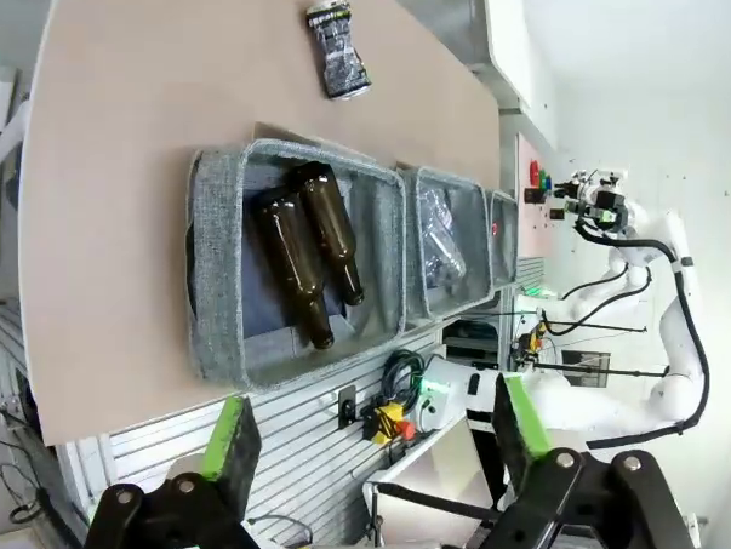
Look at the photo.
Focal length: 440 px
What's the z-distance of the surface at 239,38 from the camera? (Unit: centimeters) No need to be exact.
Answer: 41 centimeters
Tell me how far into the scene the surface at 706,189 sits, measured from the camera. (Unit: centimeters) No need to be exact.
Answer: 239 centimeters
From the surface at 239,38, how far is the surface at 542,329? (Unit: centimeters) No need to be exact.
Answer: 216 centimeters
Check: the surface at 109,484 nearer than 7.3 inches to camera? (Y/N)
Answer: N
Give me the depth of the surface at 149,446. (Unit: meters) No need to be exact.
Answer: 0.49 meters
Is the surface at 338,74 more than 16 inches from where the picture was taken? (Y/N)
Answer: Y
